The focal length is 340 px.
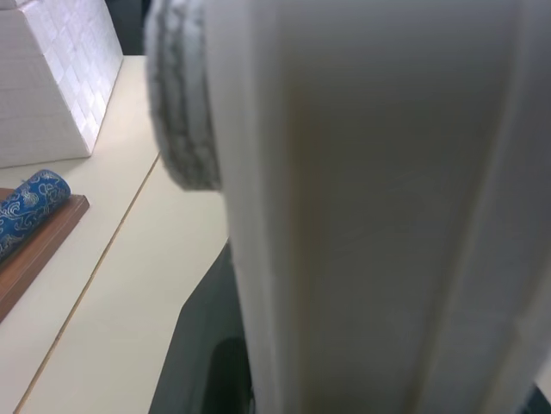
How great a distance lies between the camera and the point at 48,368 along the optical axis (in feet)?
0.689

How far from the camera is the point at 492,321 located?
5.2 cm

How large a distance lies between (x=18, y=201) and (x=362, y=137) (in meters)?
0.299

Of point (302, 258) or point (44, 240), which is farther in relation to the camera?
point (44, 240)

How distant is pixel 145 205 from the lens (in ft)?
1.033

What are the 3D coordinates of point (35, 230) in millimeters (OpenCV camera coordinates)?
(-193, 17, 272)

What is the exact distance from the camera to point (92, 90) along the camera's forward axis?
38.9 cm

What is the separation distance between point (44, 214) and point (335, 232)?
0.296 meters

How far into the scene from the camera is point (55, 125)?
1.091 ft

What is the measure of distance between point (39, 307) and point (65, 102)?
193 millimetres

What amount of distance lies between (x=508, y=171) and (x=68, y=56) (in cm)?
41.0

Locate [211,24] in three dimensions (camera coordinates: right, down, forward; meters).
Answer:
(-0.008, -0.022, 0.041)

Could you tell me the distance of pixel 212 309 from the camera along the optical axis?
63 millimetres

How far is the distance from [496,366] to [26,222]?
1.002 feet

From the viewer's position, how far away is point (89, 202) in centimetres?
31.7

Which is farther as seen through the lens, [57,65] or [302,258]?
[57,65]

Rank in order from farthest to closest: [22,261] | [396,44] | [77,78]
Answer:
[77,78], [22,261], [396,44]

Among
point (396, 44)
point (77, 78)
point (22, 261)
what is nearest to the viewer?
point (396, 44)

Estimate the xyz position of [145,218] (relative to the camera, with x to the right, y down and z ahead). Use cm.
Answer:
(-11.6, 0.9, 30.3)

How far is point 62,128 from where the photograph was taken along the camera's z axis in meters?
0.336

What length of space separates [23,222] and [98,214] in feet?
0.194

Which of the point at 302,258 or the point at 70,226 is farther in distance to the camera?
the point at 70,226

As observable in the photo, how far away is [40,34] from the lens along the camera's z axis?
0.958 ft
